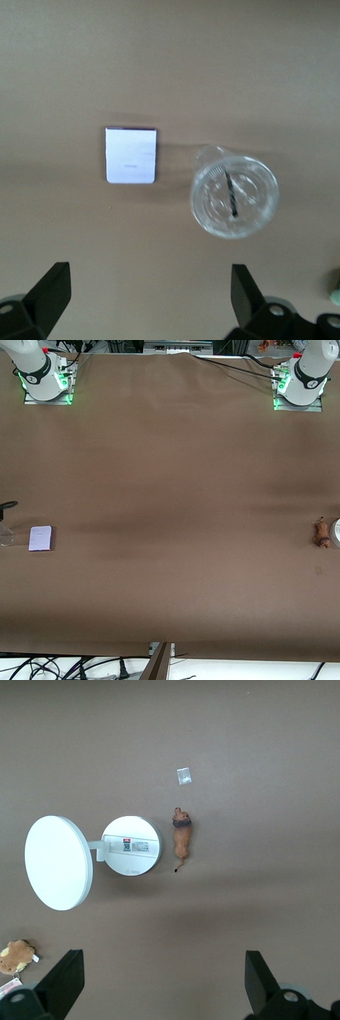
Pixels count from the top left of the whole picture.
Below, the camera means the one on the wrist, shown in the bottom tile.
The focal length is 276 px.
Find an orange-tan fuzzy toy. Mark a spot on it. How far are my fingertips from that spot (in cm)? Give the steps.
Where the fingertips would meet: pixel (165, 957), depth ~ 16.4 cm
Orange-tan fuzzy toy: pixel (15, 956), depth ~ 59.6 cm
Forward = object depth - fingertip depth = 59.6 - 16.4 = 43.2 cm
Right of the fingertips ~ -35.7 cm
Down from the fingertips ~ 16.5 cm
Straight-line distance = sqrt(forward**2 + right**2 + down**2) = sqrt(43.2**2 + (-35.7)**2 + 16.5**2) = 58.4 cm
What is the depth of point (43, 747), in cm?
56.1
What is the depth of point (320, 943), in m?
0.554
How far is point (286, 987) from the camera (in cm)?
56.3
